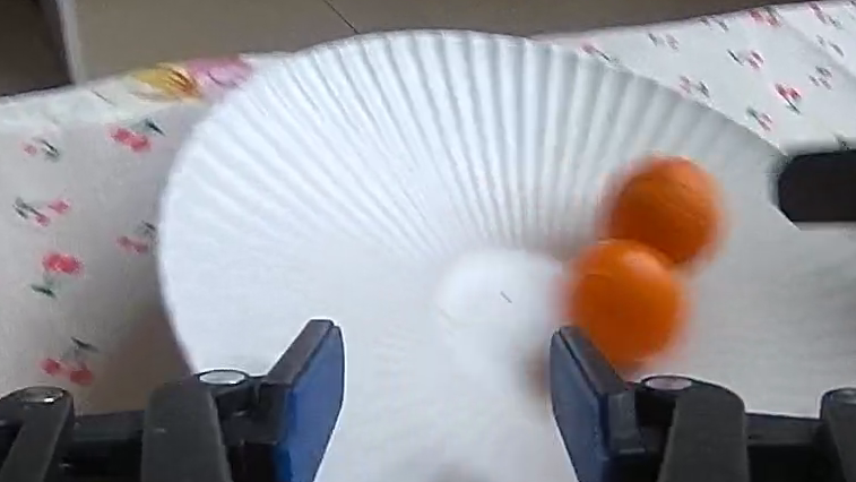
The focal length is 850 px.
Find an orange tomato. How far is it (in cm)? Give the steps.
Location: (669, 206)
Endpoints: (618, 187), (721, 227)
Size in the image = √((721 - 618)² + (227 - 187)²) = 110 px
Real size ≈ 3.1 cm
Depth = focal length · real size / size in the image = 850 · 3.1 / 110 = 24.0 cm
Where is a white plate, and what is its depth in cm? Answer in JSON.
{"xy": [405, 190], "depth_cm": 24.8}
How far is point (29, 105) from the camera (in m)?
0.29
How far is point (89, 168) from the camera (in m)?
0.27
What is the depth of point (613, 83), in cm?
28.5
